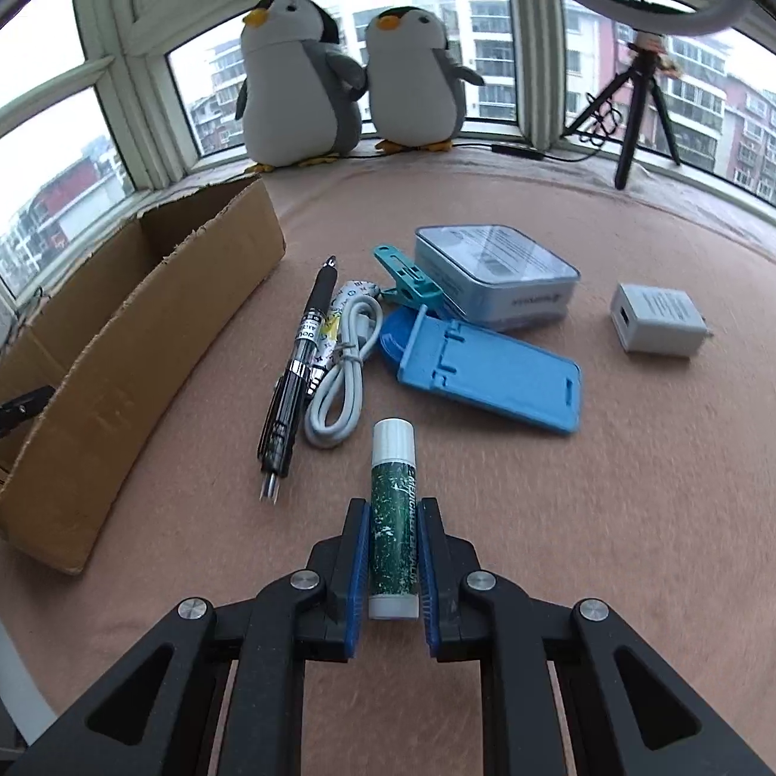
Operator: Should the camera pan right to bring the white charger block seen at column 659, row 320 to the centre of the shot?
[A] no
[B] yes
Robot: [B]
Operator: Which border of the frame, right or left, lies furthest from the cardboard box seen at column 140, row 370?
[A] left
[B] right
Robot: [B]
